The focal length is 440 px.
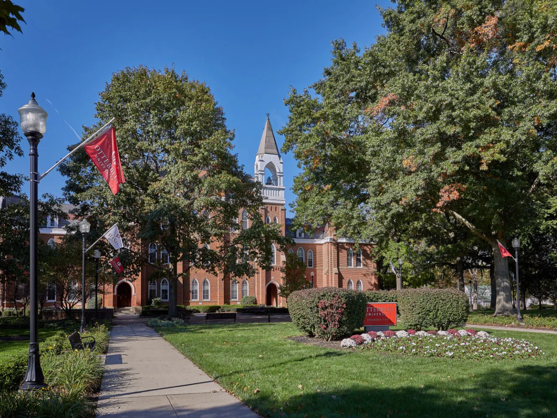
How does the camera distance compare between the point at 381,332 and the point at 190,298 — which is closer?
the point at 381,332

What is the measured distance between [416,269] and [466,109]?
53.0 ft

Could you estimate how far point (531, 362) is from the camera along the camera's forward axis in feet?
31.1

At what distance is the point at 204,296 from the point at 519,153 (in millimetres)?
33267

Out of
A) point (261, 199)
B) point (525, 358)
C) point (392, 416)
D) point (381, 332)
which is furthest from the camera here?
point (261, 199)

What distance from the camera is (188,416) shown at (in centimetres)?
585

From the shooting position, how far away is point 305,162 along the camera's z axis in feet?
85.1

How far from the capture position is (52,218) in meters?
22.0

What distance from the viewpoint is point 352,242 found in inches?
1942

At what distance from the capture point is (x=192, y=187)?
82.2 ft

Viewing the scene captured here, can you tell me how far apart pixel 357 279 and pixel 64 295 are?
3261cm

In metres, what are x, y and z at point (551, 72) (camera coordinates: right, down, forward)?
(13.28, -6.65, 21.63)

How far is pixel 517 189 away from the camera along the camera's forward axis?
19642mm

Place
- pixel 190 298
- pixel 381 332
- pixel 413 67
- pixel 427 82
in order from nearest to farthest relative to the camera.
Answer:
1. pixel 381 332
2. pixel 427 82
3. pixel 413 67
4. pixel 190 298

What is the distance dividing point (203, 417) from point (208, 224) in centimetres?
1922

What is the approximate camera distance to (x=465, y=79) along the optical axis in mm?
18680

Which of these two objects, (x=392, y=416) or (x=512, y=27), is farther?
(x=512, y=27)

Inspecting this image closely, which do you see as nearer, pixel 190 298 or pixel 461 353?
pixel 461 353

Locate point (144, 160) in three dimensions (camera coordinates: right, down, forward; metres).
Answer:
(-8.06, -2.90, 26.17)

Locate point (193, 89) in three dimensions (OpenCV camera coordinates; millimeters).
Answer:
(-5516, -7783, 28334)

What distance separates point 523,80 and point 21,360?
2018 centimetres

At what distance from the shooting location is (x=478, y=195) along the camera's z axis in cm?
2088

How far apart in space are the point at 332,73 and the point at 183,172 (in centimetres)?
1062
